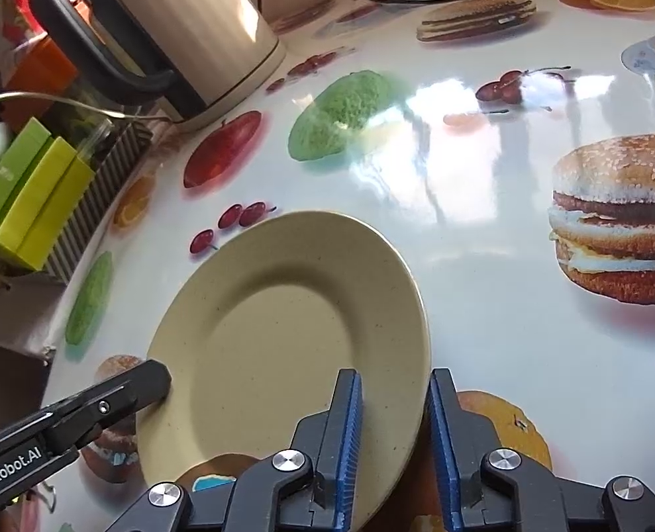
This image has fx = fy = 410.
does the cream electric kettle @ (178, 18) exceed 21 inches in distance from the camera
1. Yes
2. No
2
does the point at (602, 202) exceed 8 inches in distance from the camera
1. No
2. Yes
1
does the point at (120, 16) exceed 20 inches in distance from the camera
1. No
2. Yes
1
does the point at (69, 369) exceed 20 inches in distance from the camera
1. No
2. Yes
1
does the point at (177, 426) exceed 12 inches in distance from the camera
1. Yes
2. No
2
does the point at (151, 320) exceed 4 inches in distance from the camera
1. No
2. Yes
2
